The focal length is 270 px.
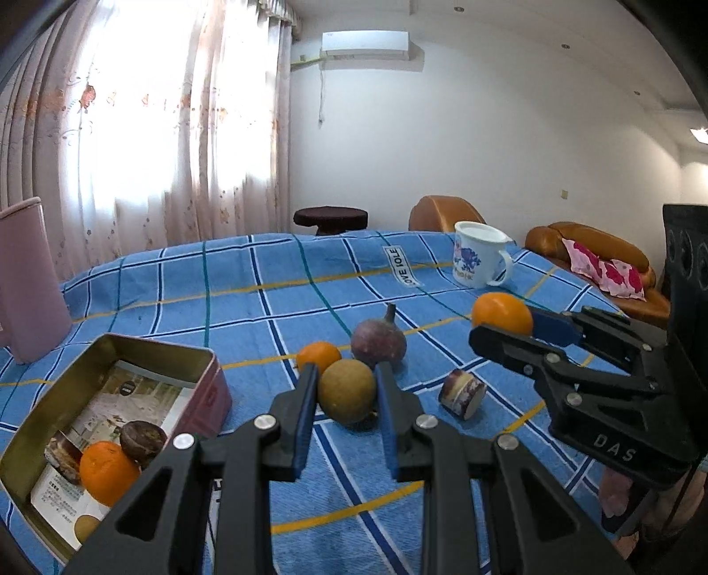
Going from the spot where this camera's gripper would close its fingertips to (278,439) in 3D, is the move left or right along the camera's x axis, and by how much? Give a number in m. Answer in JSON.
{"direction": "left", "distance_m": 0.021}

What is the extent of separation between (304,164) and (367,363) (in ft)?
8.26

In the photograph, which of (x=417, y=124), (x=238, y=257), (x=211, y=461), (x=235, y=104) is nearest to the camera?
(x=211, y=461)

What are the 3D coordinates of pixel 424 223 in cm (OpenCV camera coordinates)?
(48.8, -49.7, 159.8)

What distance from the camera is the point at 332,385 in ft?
0.34

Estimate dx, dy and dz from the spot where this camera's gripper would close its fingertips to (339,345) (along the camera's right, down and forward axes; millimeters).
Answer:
(-7, 9, 146)

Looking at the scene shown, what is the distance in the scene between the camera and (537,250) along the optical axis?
6.564ft

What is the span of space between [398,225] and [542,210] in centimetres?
155.1

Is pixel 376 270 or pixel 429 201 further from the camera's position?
pixel 429 201

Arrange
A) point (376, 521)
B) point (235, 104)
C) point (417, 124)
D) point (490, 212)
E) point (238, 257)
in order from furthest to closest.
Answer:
point (490, 212), point (417, 124), point (235, 104), point (238, 257), point (376, 521)

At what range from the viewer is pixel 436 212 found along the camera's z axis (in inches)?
53.34

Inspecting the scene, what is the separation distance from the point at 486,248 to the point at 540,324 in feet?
0.96

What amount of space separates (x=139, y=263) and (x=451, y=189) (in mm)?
2480

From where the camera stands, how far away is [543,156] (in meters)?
1.85

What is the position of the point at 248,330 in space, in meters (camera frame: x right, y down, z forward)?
(-0.111, 0.031, 0.290)

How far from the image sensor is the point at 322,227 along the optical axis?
204.1 centimetres

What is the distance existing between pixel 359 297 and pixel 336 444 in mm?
228

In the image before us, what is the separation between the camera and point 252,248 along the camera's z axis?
0.40m

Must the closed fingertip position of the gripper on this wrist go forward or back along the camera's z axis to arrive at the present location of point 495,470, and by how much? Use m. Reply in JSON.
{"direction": "back", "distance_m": 0.074}

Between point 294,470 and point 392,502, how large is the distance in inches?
4.25

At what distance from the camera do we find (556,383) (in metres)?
0.08

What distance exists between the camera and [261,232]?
6.725 ft

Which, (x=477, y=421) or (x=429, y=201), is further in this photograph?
(x=429, y=201)

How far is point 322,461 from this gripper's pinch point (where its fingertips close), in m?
0.08

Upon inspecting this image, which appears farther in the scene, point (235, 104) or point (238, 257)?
point (235, 104)

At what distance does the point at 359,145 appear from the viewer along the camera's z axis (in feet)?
7.13

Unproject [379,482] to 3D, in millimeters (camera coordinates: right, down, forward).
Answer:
(21, 114, 144)
